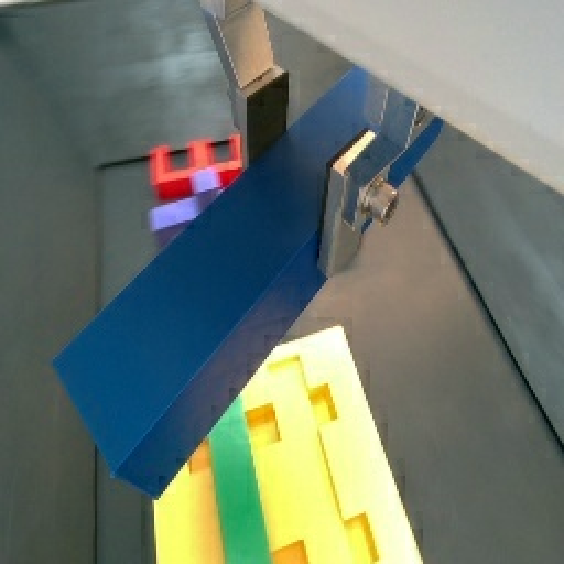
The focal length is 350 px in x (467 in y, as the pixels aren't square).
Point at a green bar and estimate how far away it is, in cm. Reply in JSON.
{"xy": [230, 496], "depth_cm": 30.4}
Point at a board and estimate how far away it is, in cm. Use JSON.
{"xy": [364, 474], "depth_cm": 34.2}
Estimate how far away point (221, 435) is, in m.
0.328
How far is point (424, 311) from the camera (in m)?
0.493
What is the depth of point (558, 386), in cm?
42.3
